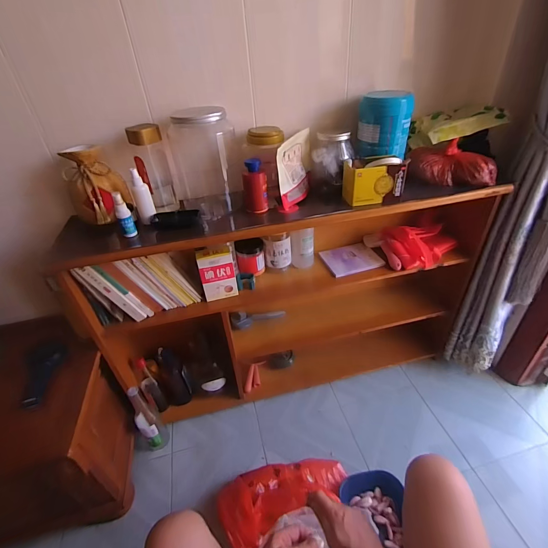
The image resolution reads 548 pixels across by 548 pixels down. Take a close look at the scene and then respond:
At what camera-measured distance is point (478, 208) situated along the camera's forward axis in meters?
0.906

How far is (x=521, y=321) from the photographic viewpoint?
1.063 metres

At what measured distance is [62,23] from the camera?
643 mm

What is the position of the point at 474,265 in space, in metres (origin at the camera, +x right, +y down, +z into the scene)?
(0.633, -0.025, 0.986)

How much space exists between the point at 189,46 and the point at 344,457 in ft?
4.019

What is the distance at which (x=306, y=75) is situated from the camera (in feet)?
2.599

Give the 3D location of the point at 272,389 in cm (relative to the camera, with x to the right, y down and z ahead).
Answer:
(-0.7, 44.3, 120.5)

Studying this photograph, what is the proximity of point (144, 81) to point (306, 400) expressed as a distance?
1.118 m

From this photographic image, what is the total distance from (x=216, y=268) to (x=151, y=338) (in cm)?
45.4

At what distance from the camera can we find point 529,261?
34.57 inches

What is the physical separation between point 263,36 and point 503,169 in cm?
72.1

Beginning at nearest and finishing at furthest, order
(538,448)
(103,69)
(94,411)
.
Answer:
(103,69) < (94,411) < (538,448)

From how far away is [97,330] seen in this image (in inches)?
31.96

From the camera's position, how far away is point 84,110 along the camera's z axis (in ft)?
2.391

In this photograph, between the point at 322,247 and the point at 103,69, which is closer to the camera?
the point at 103,69

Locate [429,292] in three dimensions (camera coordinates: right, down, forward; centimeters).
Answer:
(56.1, 6.8, 113.2)

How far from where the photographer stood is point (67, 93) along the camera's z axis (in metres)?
0.710

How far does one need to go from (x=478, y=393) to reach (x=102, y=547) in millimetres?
1295

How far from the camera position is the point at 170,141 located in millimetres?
712

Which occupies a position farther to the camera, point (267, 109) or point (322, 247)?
point (322, 247)

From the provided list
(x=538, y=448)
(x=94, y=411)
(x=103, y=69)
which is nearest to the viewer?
(x=103, y=69)

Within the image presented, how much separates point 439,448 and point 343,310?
0.536 meters
